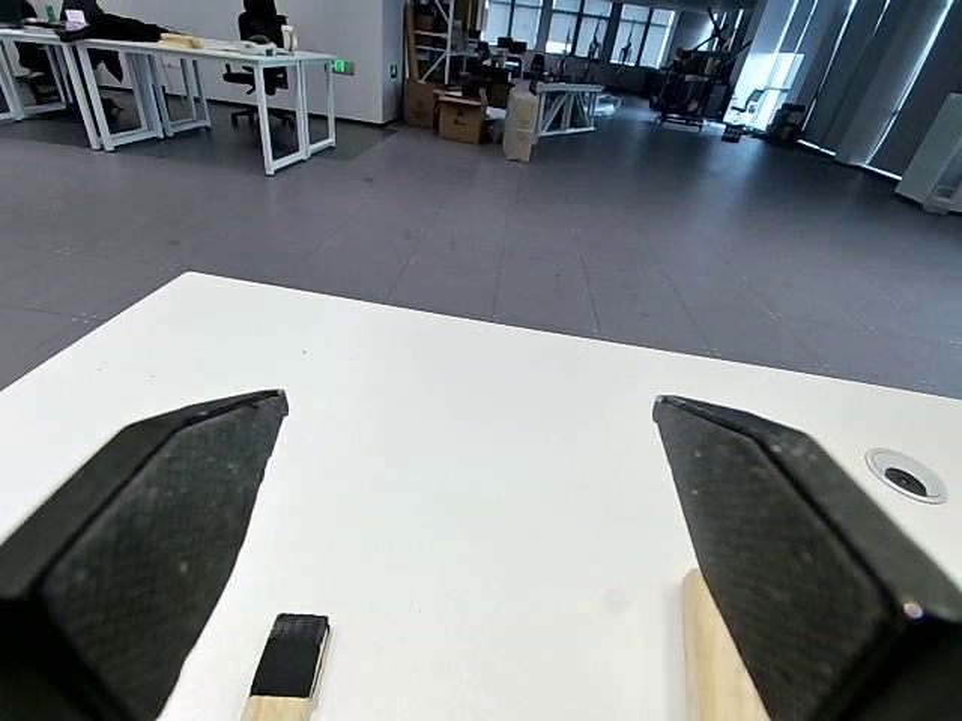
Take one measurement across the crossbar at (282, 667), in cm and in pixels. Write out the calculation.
Actual span ≈ 2.7 cm
Opposite edges: (258, 662), (318, 676)
Span in the image = √((318 − 258)² + (676 − 662)²) = 62 px
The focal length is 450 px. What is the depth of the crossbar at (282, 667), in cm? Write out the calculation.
Distance = focal length × actual span / span in the image = 450 × 2.7 / 62 = 19.6 cm
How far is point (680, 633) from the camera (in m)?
0.24
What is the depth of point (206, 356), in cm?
38.5
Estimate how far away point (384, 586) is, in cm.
24.6
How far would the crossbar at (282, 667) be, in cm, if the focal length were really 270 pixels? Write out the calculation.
Distance = focal length × actual span / span in the image = 270 × 2.7 / 62 = 11.8 cm
